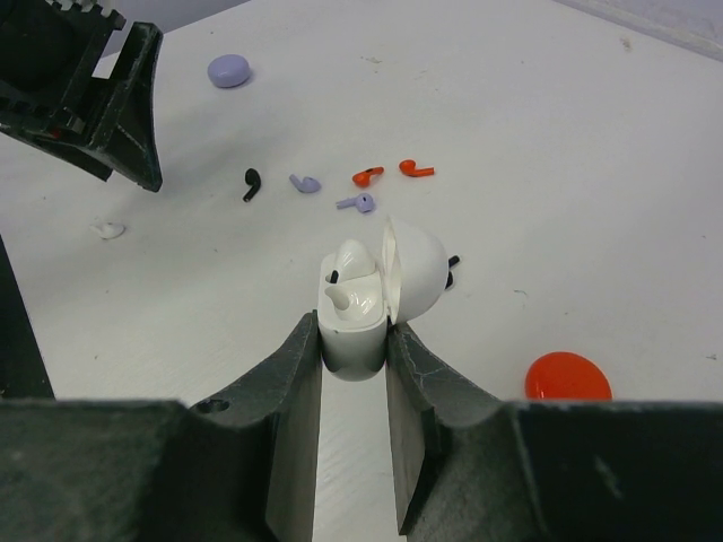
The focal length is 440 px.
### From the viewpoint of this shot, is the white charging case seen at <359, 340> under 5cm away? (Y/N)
N

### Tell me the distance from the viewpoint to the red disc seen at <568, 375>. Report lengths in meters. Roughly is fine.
approximately 0.27m

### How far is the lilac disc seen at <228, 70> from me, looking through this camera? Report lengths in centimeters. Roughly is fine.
approximately 50cm

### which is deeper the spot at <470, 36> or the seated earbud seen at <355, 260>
the spot at <470, 36>

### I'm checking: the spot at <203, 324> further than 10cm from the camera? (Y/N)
Y

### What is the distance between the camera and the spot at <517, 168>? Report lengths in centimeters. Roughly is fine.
approximately 40cm

